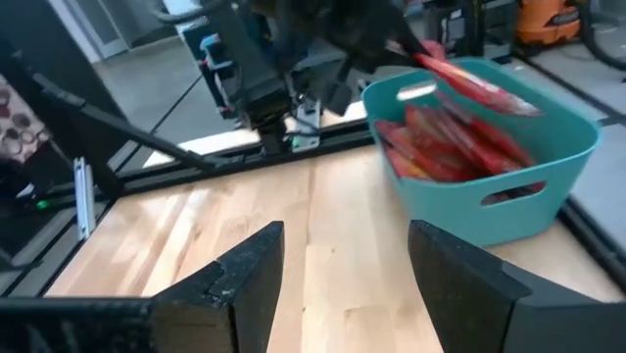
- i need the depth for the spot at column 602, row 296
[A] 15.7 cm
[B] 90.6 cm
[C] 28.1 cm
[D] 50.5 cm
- [C] 28.1 cm
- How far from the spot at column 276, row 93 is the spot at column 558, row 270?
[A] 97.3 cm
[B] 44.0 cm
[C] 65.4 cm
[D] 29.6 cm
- [B] 44.0 cm
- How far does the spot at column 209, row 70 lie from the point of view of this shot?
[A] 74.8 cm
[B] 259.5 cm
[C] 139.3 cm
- [B] 259.5 cm
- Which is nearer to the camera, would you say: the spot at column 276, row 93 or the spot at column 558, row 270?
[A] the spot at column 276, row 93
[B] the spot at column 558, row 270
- [B] the spot at column 558, row 270
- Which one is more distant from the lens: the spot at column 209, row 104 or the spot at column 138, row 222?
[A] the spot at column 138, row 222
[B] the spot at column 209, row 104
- [B] the spot at column 209, row 104
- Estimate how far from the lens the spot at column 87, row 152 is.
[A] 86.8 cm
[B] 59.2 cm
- [B] 59.2 cm
